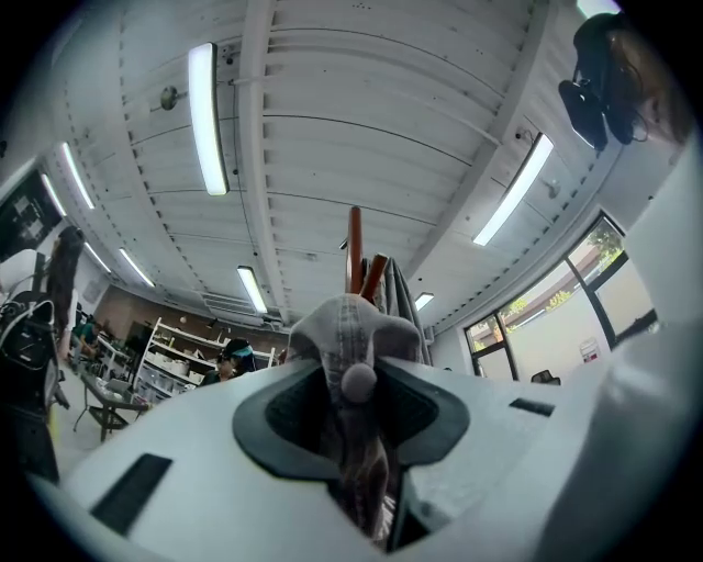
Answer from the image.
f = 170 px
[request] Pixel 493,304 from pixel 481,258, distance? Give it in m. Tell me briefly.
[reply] Straight line: 1.26 m.
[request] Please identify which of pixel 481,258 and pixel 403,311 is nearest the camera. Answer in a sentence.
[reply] I'd say pixel 403,311.
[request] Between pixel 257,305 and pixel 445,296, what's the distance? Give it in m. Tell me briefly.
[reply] Just about 3.44 m.
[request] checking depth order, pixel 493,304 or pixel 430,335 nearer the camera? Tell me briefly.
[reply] Looks like pixel 493,304.
